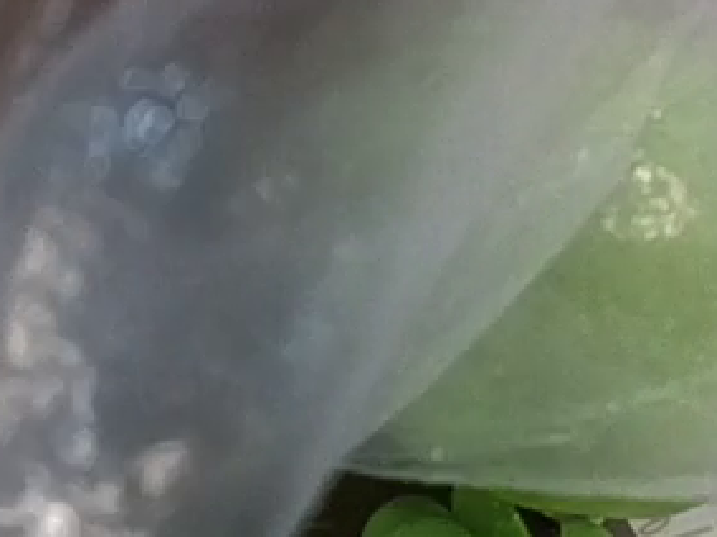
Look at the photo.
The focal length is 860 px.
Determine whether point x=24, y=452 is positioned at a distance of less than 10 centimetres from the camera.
No.
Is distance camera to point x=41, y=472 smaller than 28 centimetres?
Yes.
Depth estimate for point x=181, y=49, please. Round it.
14 centimetres.
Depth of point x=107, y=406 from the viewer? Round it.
14 centimetres.
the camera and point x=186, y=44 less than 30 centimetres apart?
Yes.
